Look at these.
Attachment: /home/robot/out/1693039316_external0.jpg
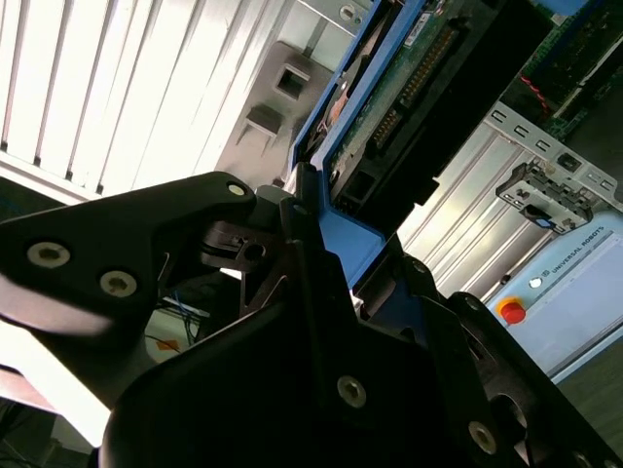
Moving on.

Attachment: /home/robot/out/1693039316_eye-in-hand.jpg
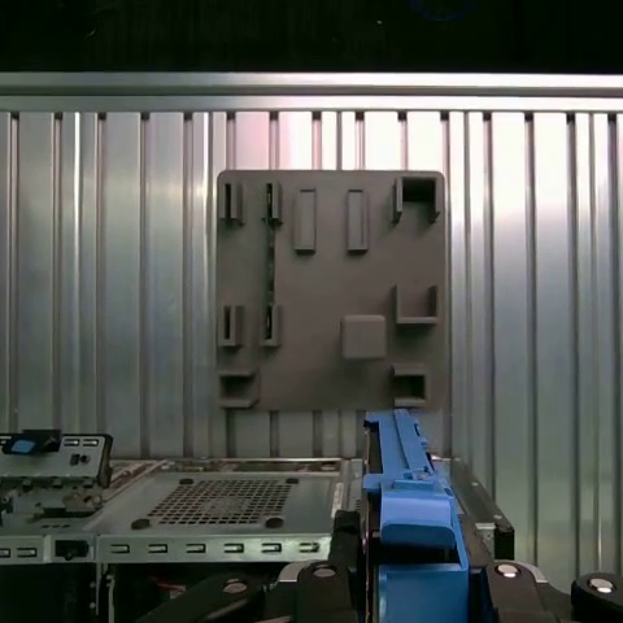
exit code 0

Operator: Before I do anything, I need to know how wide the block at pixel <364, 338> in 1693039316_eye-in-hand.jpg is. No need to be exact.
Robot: 0.03m.
